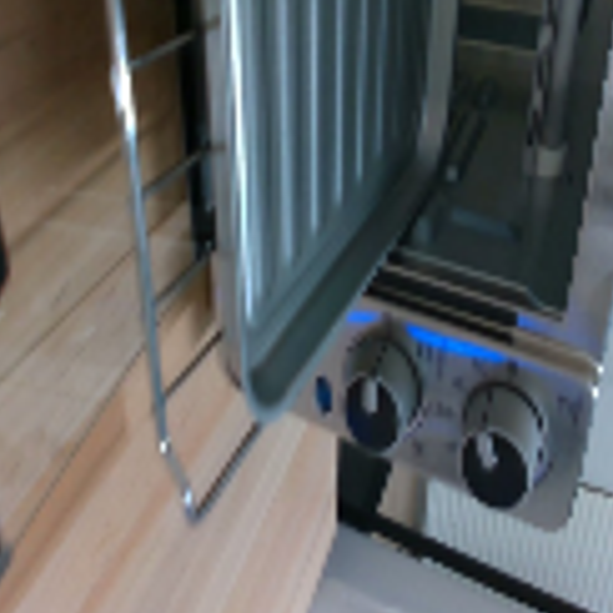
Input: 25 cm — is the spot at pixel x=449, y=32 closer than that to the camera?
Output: no
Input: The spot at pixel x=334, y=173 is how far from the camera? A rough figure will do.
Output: 25 cm
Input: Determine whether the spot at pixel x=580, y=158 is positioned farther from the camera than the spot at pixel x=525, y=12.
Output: no
